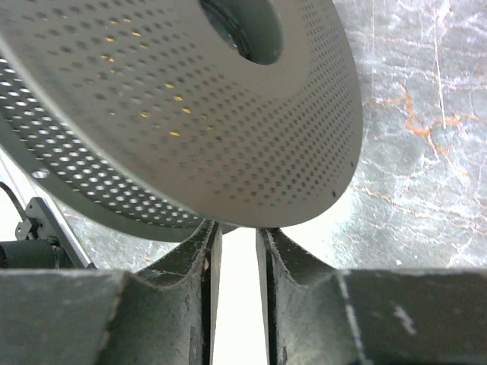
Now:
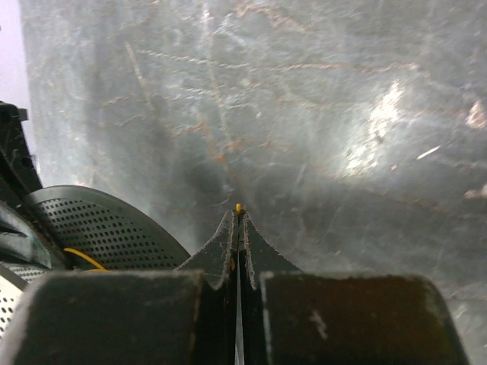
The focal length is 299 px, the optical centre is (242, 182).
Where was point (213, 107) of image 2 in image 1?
[428, 85]
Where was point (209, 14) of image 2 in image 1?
[449, 10]
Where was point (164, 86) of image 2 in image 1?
[356, 60]
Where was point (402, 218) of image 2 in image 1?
out of view
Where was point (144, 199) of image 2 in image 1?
hidden
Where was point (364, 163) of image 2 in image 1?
out of view
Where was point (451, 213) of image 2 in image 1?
out of view
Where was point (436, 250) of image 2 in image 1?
out of view
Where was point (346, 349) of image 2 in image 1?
on the gripper
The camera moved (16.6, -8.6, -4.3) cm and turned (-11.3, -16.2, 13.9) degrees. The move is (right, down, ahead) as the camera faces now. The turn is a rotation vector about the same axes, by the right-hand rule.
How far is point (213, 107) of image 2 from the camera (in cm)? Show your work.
In image 1: (428, 85)
Lens distortion: small
With the camera's turn undone = (428, 85) rotated by (11.3, 16.2, -13.9) degrees = (558, -99)
Parallax in x = 558 − 213 = 345 px
Pixels from centre = 558 − 242 = 316 px
Depth = (focal length × move right − pixels from centre × move ahead) / parallax = (299 × 16.6 − 316 × (-4.3)) / 345 = (4963.4 − (-1358.8)) / 345 = 6322.2 / 345 = 18.3 cm
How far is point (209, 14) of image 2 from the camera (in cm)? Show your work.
In image 1: (449, 10)
Lens distortion: small
With the camera's turn undone = (449, 10) rotated by (11.3, 16.2, -13.9) degrees = (587, -243)
Parallax in x = 587 − 209 = 378 px
Pixels from centre = 587 − 242 = 345 px
Depth = (focal length × move right − pixels from centre × move ahead) / parallax = (299 × 16.6 − 345 × (-4.3)) / 378 = (4963.4 − (-1483.5)) / 378 = 6446.9 / 378 = 17.1 cm
